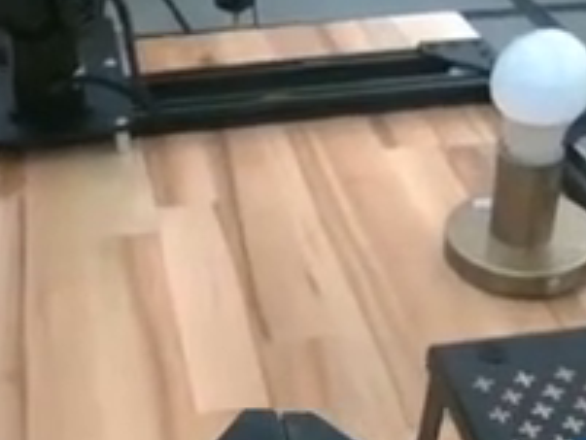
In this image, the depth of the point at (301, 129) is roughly 775 mm.
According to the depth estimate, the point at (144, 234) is 652 mm from the camera.
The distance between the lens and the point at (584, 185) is 692 mm.
